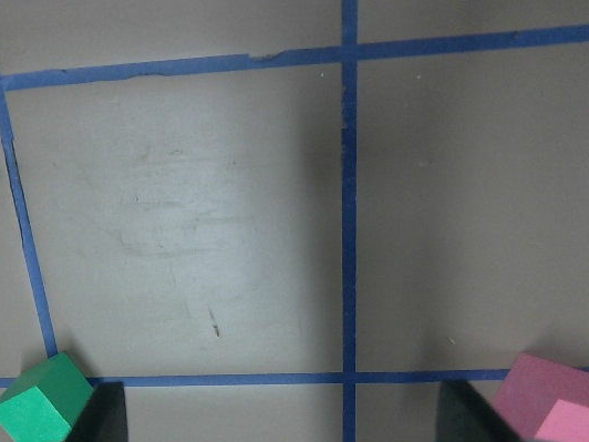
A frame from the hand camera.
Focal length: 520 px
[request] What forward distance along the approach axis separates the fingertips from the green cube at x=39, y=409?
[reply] 198 millimetres from the fingertips.
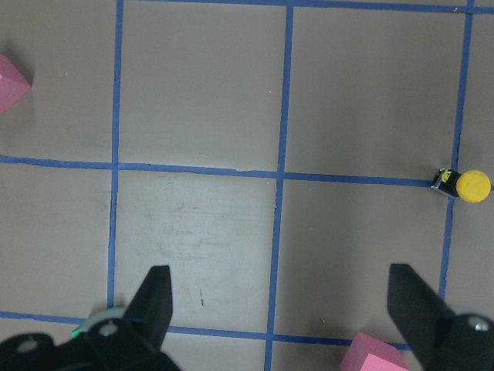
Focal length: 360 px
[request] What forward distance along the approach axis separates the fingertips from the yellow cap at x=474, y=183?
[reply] 271 millimetres from the fingertips.
